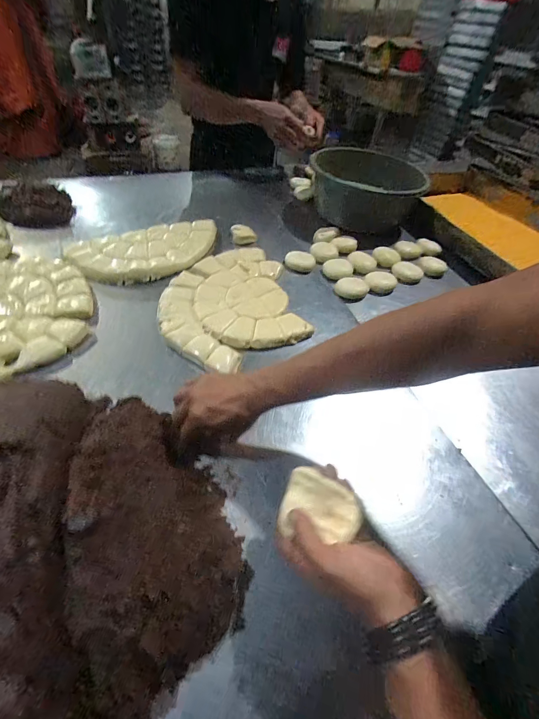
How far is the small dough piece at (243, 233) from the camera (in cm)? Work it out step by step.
Edge pixels: (231, 235), (256, 235)
Actual size ≈ 6.0 cm
Size in the image = 256 - 231 = 25 px
Focal length ≈ 320 px
Distance = focal length * actual size / size in the image = 320 * 6.0 / 25 = 76.8 cm
